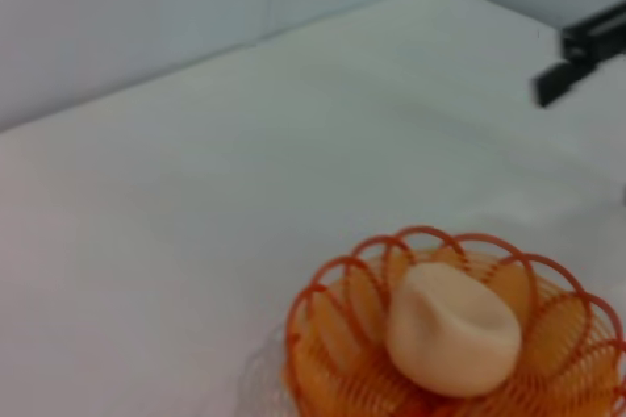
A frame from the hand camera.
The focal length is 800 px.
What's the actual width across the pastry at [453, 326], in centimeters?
~5.8 centimeters
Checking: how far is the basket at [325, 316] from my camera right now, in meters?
~0.341 meters
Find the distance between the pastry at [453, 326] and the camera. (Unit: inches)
~13.0 inches
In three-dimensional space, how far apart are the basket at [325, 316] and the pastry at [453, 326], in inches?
~2.1 inches
